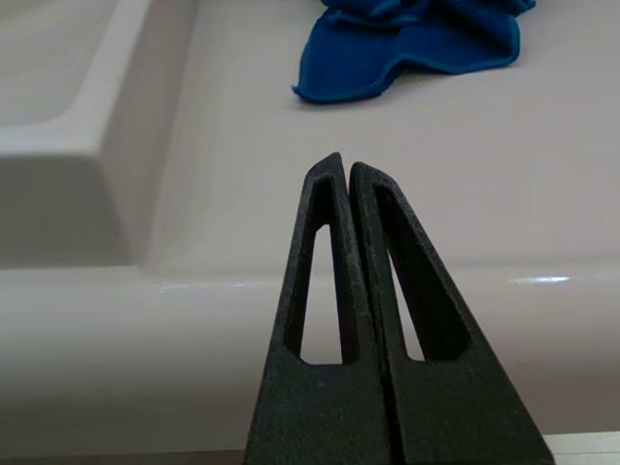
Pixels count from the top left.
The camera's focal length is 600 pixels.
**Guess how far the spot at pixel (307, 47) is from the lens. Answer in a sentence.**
I'd estimate 32.2cm.

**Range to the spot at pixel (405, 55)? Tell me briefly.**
About 29.5cm from the camera.

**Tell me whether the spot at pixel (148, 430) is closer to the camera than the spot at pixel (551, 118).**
yes

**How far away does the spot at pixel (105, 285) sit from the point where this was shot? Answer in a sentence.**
It's 21.6cm away.

